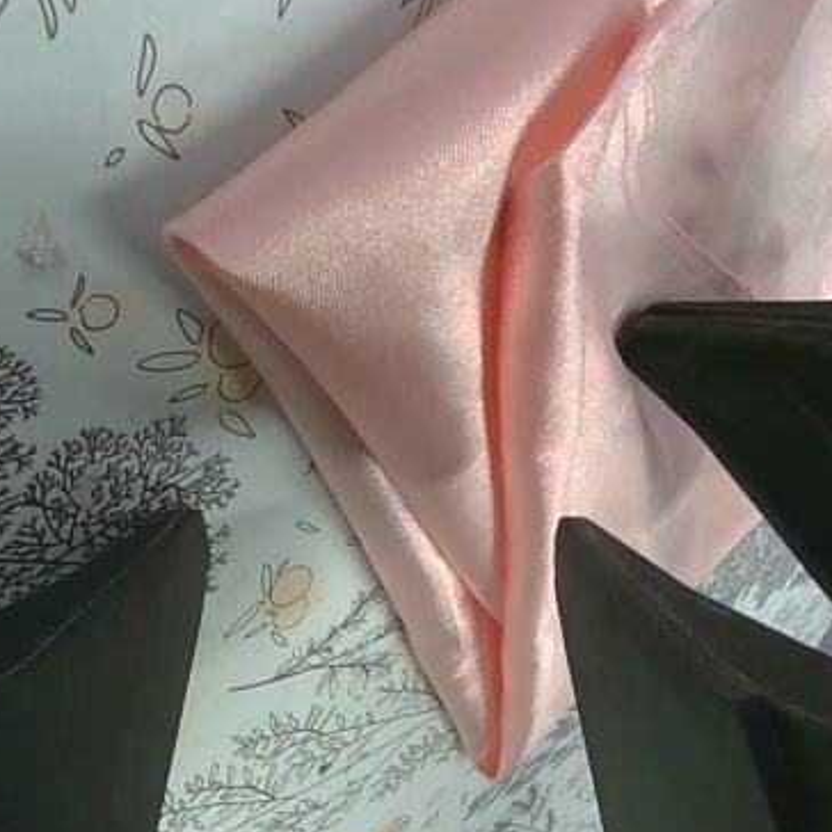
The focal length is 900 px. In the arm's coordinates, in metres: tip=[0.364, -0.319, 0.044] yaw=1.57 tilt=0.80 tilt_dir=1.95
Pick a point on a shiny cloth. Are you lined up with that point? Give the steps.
Shiny cloth: pixel (718, 88)
Spot straight below the gripper: (291, 474)
Offset right in the image: about 0.116 m
Offset up in the image: about 0.050 m
Image right, in the arm's axes = (cos(yaw), sin(yaw)) = (cos(1.57), sin(1.57)) = (0.001, 1.000)
Image up, in the arm's axes = (-sin(yaw), cos(yaw)) = (-1.000, 0.001)
Move = offset right * image right + offset up * image up = 0.116 * (0.001, 1.000) + 0.050 * (-1.000, 0.001) = (-0.050, 0.116) m
New position = tip + move = (0.364, -0.319) + (-0.050, 0.116) = (0.314, -0.203) m
Length of the move = sqrt((-0.050)^2 + 0.116^2) = 0.126 m
Lined up (within 0.02 m)? 0.126 >= 0.02, so no
